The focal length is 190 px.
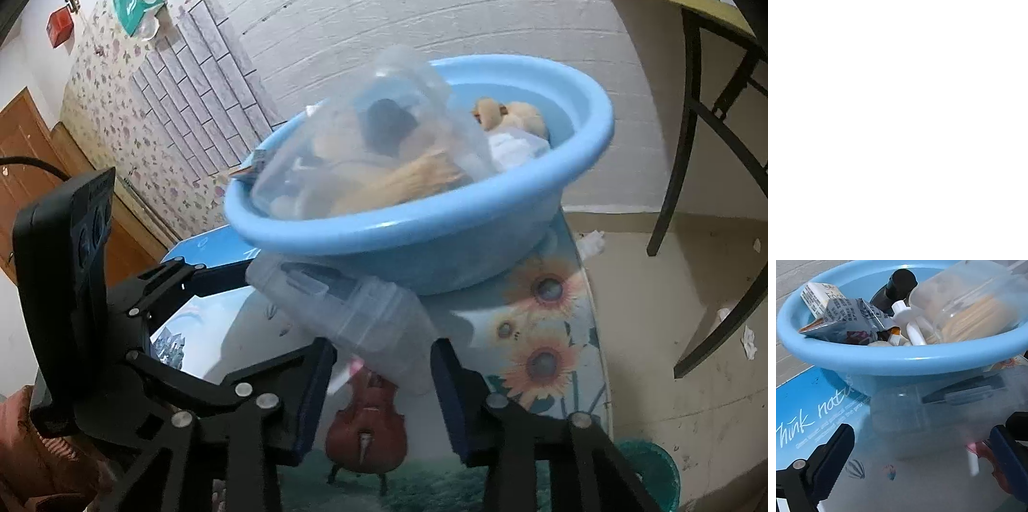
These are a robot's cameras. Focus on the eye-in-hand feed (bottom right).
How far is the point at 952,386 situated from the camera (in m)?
0.106

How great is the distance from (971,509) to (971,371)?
3.99 inches

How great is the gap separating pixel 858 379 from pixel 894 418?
0.146 ft

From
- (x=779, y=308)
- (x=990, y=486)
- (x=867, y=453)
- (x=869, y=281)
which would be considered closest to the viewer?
(x=990, y=486)

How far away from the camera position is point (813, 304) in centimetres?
15.1

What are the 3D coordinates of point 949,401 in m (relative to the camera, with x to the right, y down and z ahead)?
(0.027, 0.009, 0.102)

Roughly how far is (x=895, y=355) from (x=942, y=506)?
0.369ft

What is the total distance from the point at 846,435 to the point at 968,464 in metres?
0.095

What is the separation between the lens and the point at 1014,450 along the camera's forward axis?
7.8cm

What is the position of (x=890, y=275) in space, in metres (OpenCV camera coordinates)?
(-0.021, -0.161, 0.236)

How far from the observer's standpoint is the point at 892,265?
232mm

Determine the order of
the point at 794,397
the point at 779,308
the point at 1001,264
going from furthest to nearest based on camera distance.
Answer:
the point at 779,308
the point at 794,397
the point at 1001,264

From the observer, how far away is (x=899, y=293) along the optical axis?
156 mm

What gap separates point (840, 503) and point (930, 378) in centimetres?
11.9

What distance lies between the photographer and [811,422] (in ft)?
0.554

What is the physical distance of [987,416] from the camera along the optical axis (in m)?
0.098

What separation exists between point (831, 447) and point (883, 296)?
14.7cm

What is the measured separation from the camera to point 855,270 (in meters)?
0.215

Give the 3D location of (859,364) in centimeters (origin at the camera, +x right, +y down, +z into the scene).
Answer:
(-1.8, -0.9, 7.5)

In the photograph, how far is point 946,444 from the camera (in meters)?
0.126

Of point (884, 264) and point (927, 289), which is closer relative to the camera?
point (927, 289)

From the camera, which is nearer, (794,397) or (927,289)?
(927,289)

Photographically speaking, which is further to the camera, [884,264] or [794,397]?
[884,264]
